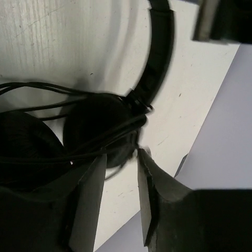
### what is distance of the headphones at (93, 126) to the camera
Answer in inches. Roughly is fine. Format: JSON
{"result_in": 7}

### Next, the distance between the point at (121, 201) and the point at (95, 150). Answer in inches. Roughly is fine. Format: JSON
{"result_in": 13}

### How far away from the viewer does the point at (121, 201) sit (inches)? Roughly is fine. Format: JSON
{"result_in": 18}

